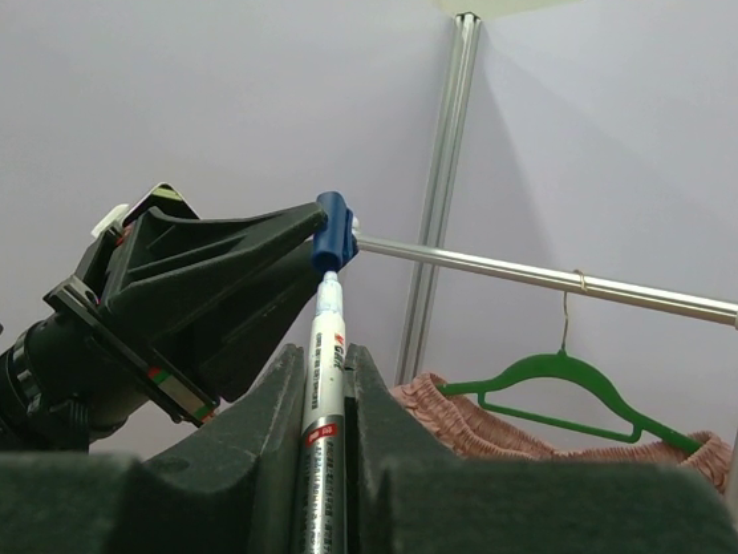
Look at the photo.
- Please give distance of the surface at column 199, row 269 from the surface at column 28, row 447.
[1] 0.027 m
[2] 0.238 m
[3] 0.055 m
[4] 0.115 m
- [4]
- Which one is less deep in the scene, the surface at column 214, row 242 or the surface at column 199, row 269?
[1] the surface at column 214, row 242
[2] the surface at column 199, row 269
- [2]
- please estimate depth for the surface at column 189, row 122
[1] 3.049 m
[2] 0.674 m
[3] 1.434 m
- [2]
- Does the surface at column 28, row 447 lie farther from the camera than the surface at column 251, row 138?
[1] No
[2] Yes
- [1]
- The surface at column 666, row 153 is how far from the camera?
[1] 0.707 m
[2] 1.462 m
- [1]
